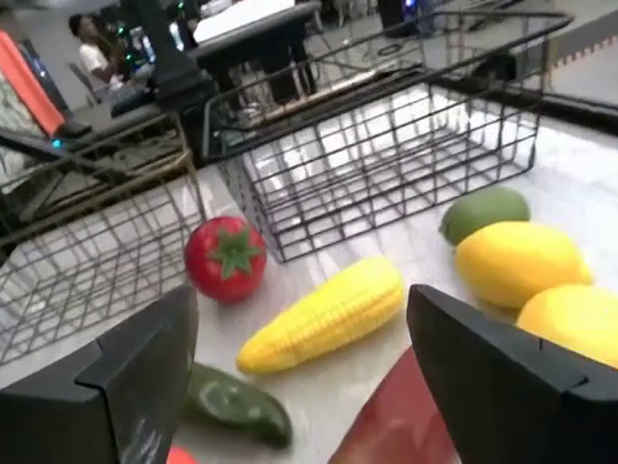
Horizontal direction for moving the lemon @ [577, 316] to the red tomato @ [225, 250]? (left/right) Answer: left
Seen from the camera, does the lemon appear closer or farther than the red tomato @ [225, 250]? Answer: closer
